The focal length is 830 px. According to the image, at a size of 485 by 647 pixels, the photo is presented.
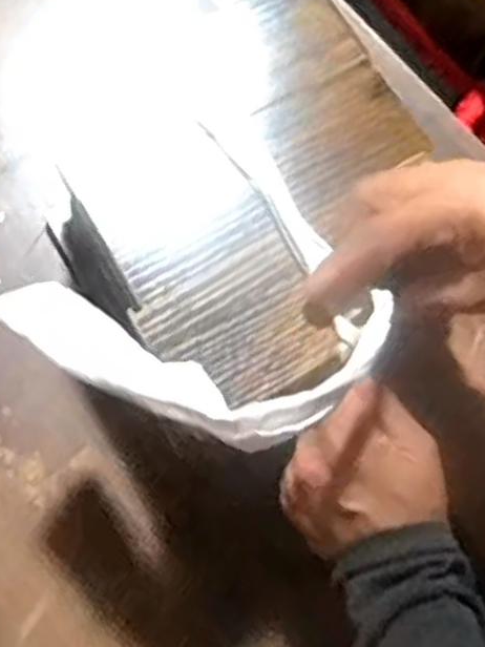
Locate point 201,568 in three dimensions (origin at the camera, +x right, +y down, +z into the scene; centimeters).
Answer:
(-2.7, 14.8, 55.7)

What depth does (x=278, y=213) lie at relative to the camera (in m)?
0.416

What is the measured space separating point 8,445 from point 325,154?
0.290 metres

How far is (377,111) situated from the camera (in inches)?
17.04

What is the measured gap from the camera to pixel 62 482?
1.821 ft

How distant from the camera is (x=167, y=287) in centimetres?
41.2

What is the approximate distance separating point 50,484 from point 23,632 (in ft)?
0.275

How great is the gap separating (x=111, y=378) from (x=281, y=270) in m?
0.100

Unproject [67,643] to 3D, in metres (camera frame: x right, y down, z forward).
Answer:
(-0.106, 0.186, 0.537)

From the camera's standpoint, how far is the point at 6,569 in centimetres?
54.2

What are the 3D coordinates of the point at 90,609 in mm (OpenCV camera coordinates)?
(-94, 169, 543)

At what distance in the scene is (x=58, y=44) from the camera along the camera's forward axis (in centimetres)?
62.2

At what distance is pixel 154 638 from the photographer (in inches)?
21.33

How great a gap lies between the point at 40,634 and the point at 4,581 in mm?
37

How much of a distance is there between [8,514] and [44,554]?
3.3cm

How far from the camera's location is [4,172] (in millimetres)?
597

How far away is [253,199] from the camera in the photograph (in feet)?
1.379
